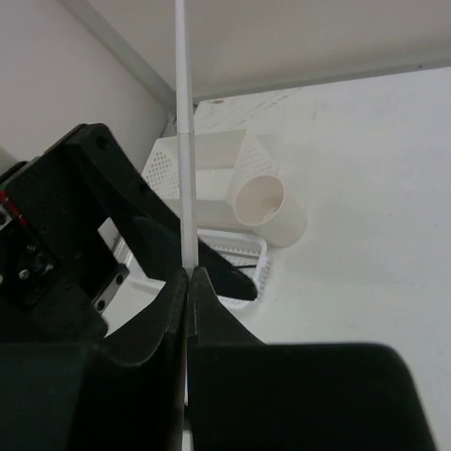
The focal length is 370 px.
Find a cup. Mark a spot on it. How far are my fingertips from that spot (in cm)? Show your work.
Where the fingertips would meet: pixel (191, 276), depth ≈ 14.9 cm
Cup: pixel (264, 207), depth ≈ 52.9 cm
Forward = object depth − fingertip depth = 52.9 − 14.9 = 38.0 cm
Right of the fingertips ≈ 9.0 cm
Down from the fingertips ≈ -4.9 cm
Distance = √(forward² + right² + down²) = √(38.0² + 9.0² + (-4.9)²) = 39.4 cm
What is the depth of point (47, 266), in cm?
17.6
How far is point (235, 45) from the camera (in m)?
0.657
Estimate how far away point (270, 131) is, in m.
0.646
